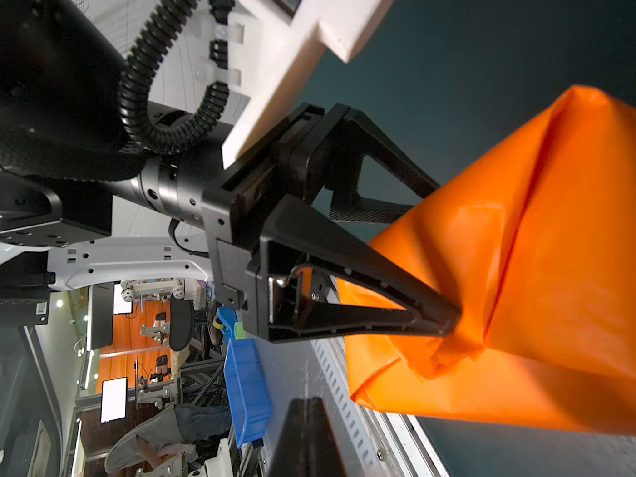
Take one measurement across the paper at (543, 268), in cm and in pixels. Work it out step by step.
Physical span ~ 9.9 cm
Endpoints: (533, 427), (555, 101)
Span in pixels = sqrt((555 - 533)**2 + (427 - 101)**2) = 327 px
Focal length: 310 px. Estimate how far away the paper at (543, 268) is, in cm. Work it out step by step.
Depth = focal length * physical span / span in pixels = 310 * 9.9 / 327 = 9.4 cm
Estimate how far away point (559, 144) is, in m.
0.09
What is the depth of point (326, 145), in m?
0.16
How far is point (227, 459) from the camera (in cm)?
85.9
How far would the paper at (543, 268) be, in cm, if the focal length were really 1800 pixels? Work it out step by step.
Depth = focal length * physical span / span in pixels = 1800 * 9.9 / 327 = 54.5 cm
